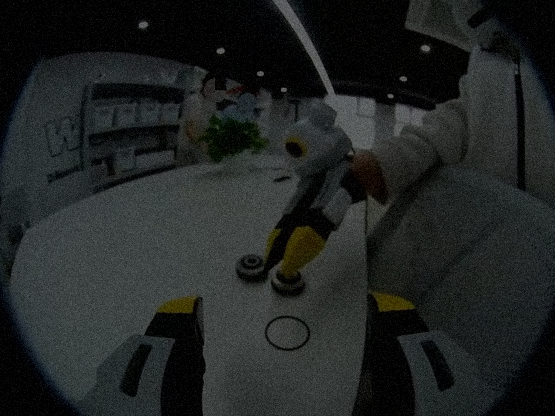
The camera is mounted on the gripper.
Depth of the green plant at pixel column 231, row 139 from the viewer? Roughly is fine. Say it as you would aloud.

eighty centimetres

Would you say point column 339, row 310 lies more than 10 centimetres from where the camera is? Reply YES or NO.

YES

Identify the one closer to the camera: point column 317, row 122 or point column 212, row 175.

point column 317, row 122

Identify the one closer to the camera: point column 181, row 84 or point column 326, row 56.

point column 181, row 84

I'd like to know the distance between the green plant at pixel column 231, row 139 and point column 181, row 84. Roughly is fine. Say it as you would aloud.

two hundred twenty-four centimetres

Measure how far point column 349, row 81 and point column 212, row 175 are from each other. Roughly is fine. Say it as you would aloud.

four hundred fifty-one centimetres

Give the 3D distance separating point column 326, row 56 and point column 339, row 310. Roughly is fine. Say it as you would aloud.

four hundred twenty-seven centimetres

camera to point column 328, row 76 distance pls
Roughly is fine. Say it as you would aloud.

three hundred fifty-six centimetres

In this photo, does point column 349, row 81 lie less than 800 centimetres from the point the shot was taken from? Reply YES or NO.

YES

